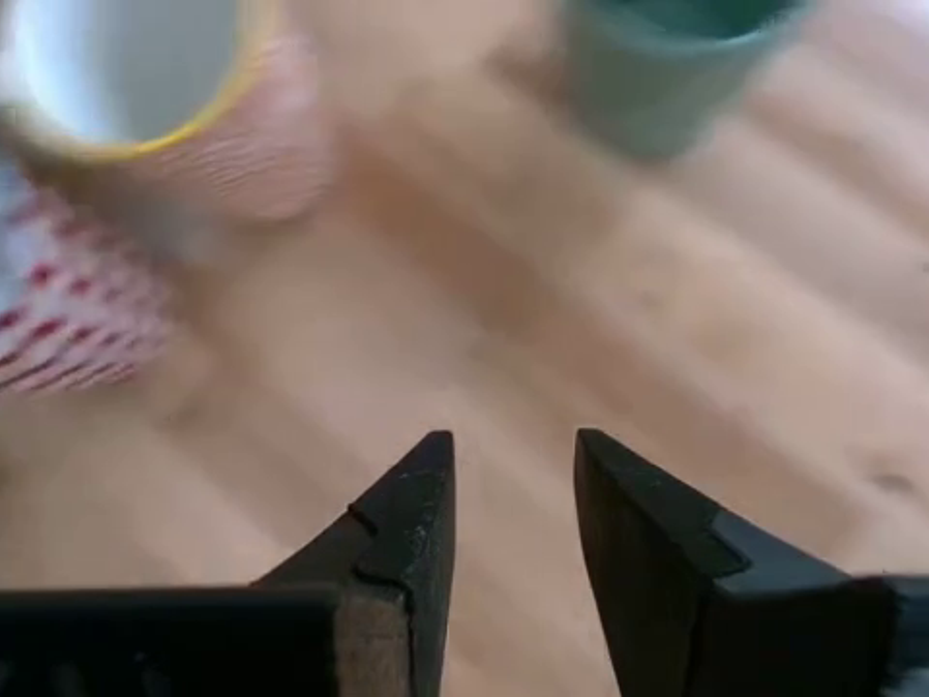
### Would the green mug at 666,55 need to be nudged right or left to be horizontally centred in the image?
A: left B: right
A

### Lateral alignment with the yellow-rimmed white mug at 163,88: which direction should the gripper move?
A: left B: right
A

